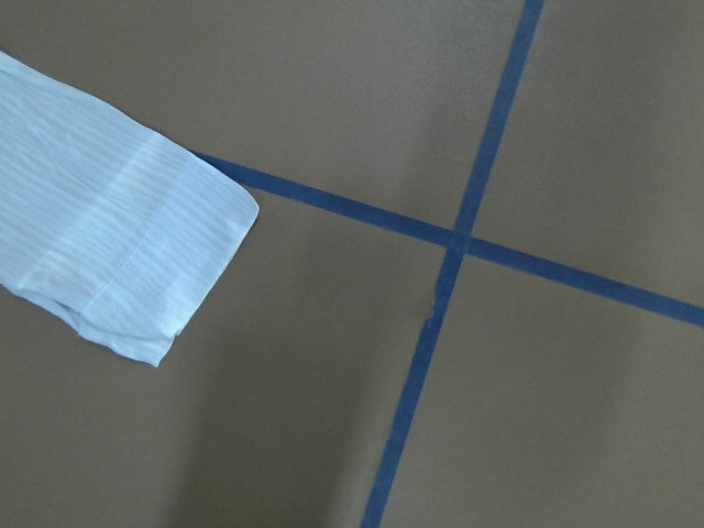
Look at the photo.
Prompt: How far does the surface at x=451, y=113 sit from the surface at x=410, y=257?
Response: roughly 8.5 cm

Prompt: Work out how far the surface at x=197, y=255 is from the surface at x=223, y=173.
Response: roughly 5.0 cm

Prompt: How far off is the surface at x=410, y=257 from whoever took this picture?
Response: roughly 28.4 cm

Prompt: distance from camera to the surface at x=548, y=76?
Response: roughly 28.5 cm

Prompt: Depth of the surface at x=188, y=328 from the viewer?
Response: roughly 29.2 cm

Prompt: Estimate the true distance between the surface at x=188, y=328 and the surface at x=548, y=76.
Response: roughly 24.9 cm

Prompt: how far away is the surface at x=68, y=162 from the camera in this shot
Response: roughly 29.8 cm

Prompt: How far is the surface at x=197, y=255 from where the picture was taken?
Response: roughly 28.9 cm

